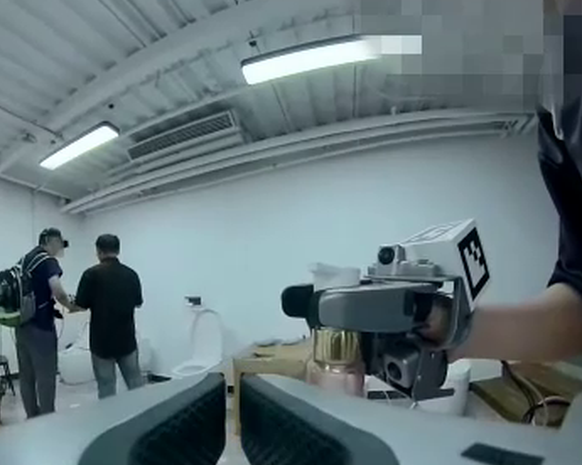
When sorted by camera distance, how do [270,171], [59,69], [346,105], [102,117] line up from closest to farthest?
[59,69]
[102,117]
[346,105]
[270,171]

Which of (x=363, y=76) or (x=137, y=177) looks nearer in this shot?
(x=363, y=76)

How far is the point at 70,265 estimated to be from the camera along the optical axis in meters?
3.082

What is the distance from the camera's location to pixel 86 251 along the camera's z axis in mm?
3323

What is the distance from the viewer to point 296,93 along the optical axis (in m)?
2.377

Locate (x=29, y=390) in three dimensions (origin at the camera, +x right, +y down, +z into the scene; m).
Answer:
(-2.062, 1.324, 1.163)

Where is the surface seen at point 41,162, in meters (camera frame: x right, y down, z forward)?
(-2.662, -0.835, 1.904)

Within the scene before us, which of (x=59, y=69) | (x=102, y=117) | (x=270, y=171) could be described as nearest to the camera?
(x=59, y=69)

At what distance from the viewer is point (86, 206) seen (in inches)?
121.94

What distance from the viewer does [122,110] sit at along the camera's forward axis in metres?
2.034

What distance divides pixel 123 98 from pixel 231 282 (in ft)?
7.486

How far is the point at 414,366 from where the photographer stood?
207 millimetres

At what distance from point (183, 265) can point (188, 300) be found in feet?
1.547

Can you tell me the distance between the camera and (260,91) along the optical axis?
227.4 cm

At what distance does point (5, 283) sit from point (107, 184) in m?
2.467

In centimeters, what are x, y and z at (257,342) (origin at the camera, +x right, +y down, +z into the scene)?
(-29.9, 108.2, 234.9)

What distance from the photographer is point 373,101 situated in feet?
8.665

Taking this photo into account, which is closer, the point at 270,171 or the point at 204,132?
the point at 204,132

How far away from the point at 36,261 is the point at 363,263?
3.057 metres

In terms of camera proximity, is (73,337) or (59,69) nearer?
(59,69)

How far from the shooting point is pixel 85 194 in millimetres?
3312

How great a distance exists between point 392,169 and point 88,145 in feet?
10.514

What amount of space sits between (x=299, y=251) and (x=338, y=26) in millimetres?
2139
